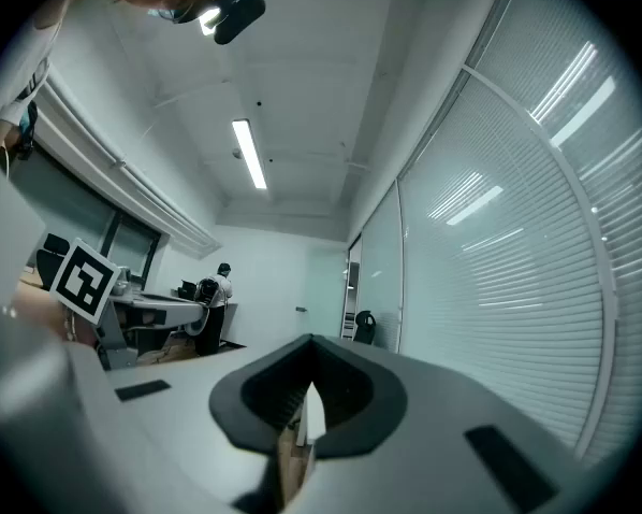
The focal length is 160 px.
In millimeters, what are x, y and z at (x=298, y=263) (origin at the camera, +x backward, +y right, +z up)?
(-3422, -470, -149)

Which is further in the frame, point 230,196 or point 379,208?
point 230,196

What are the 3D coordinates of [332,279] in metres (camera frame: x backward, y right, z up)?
(-3.307, 0.231, -0.454)

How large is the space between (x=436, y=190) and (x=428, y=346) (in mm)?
988

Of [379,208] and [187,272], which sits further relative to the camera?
[187,272]

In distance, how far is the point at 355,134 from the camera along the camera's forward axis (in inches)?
86.67

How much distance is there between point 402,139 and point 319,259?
2.594 metres

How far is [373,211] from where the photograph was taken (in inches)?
84.88

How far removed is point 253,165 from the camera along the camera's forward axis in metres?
2.177

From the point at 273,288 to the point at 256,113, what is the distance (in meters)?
3.193

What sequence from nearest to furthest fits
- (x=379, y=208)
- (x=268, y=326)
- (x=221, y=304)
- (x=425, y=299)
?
(x=425, y=299) → (x=379, y=208) → (x=221, y=304) → (x=268, y=326)

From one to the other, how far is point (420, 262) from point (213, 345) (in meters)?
2.931

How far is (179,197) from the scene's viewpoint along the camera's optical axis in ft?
8.102

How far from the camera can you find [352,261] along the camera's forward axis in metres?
3.374

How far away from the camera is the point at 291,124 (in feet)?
7.038

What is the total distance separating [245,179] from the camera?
3.277m

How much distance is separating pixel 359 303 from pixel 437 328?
4.969 feet

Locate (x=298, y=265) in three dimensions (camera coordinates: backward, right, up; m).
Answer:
(-3.412, -0.469, -0.171)

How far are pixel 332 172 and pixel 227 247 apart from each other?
9.537 ft

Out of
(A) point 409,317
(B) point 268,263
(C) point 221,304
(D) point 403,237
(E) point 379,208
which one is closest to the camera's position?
(A) point 409,317

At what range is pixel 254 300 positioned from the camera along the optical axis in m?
3.168

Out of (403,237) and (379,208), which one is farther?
(379,208)

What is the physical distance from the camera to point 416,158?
117.8 cm
